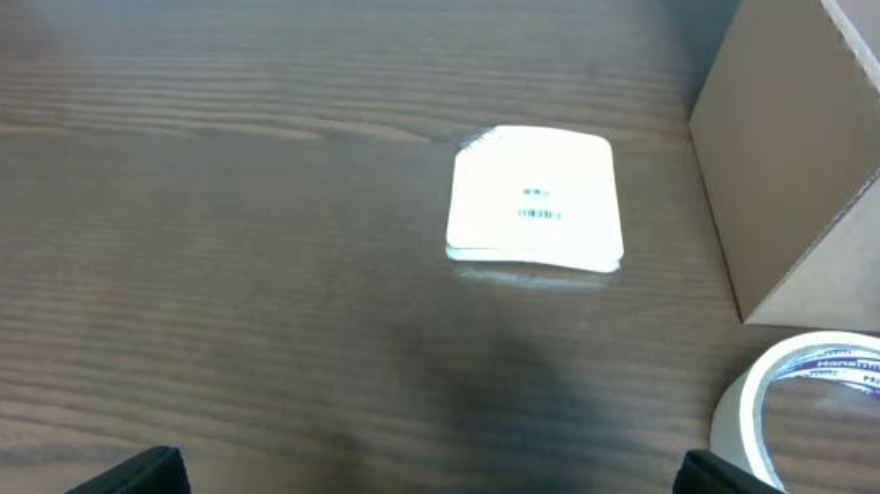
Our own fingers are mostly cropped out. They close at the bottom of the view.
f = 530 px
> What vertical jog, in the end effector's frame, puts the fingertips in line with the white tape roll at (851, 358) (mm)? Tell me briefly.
Move 34 millimetres down.
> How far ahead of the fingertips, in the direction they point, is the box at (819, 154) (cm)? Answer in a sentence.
Projected onto the approach axis, the distance from the fingertips to the box at (819, 154) comes to 10.9 centimetres.
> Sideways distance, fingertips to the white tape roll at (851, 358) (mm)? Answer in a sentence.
The side-to-side move that centers the gripper on the white tape roll at (851, 358) is 158 millimetres right.
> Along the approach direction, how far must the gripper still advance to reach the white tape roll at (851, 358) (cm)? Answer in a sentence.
Ignoring sideways offset, the white tape roll at (851, 358) is ahead of the fingertips along the gripper's pointing direction by 9.1 centimetres.
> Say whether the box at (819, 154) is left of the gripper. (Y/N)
N
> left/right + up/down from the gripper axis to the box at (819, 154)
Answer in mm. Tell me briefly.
It's 134 millimetres right and 37 millimetres up.
